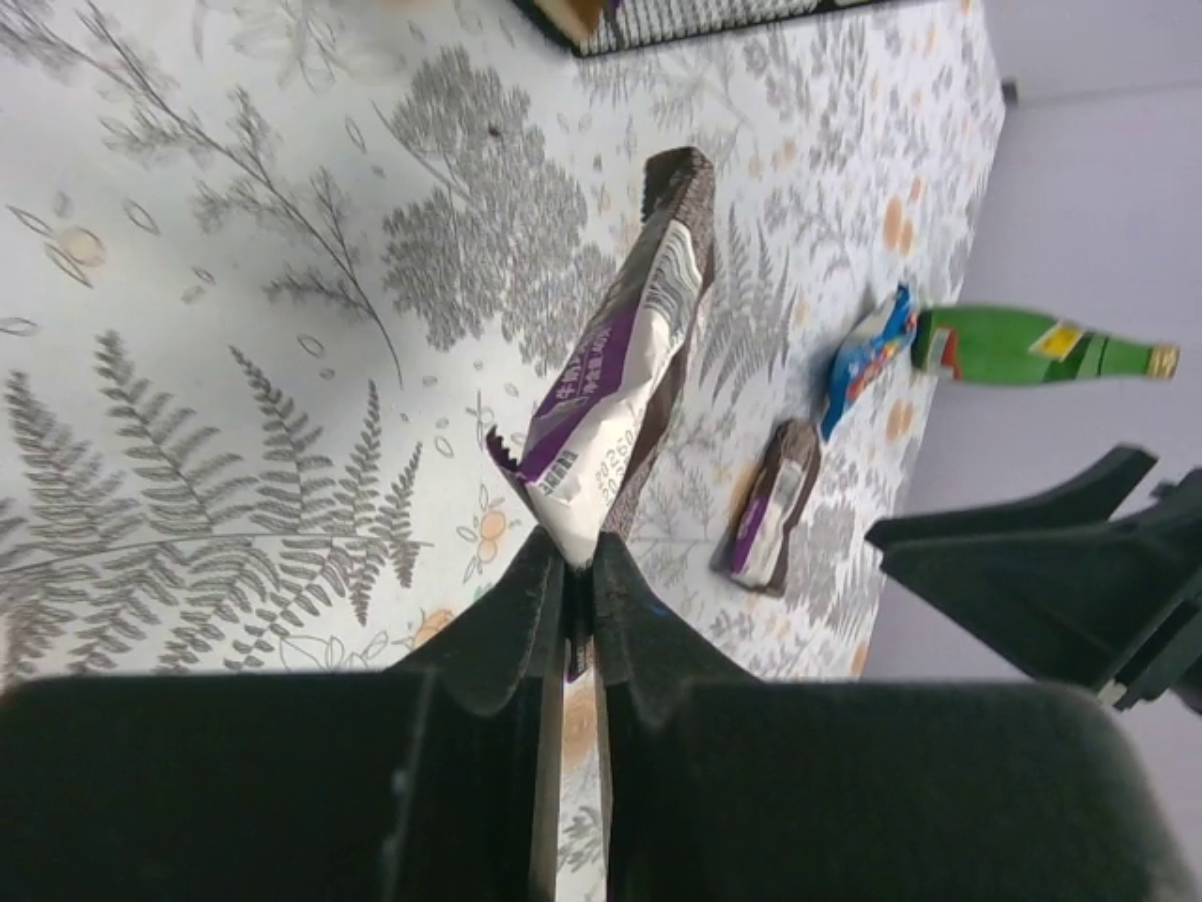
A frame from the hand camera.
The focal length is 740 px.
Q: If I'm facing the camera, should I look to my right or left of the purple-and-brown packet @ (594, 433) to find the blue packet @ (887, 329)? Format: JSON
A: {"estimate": "left"}
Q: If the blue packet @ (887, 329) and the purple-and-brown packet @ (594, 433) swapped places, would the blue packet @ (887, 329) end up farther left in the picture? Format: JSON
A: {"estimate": "yes"}
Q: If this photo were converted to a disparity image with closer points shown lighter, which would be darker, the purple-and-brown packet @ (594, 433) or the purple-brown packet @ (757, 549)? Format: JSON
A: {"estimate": "the purple-brown packet"}
